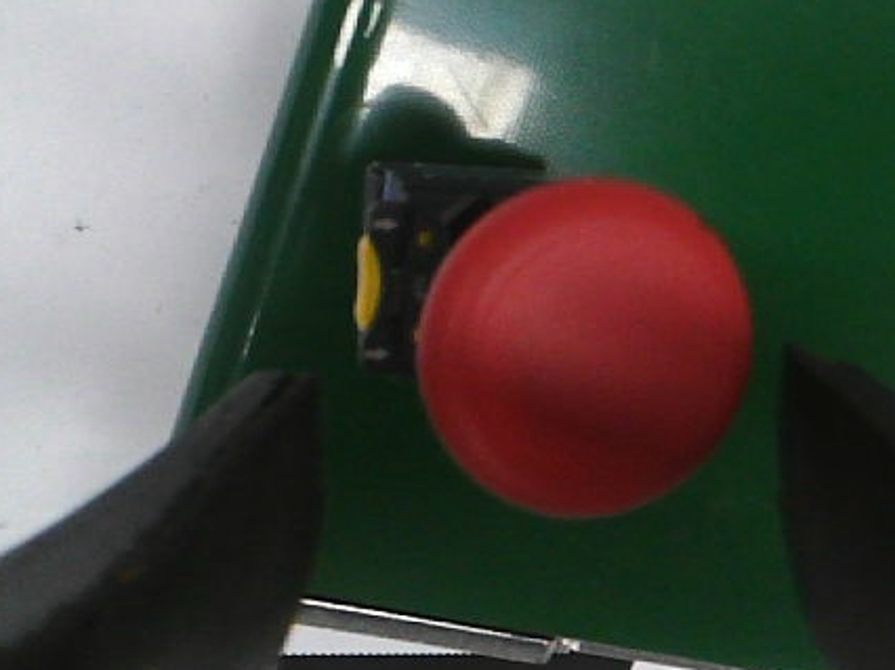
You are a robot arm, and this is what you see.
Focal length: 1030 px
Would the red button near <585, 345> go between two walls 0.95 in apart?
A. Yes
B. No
B
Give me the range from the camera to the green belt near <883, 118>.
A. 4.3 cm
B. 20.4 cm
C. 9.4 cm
B
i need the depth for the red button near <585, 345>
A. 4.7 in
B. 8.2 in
A
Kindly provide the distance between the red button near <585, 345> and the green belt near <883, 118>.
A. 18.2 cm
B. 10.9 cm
B
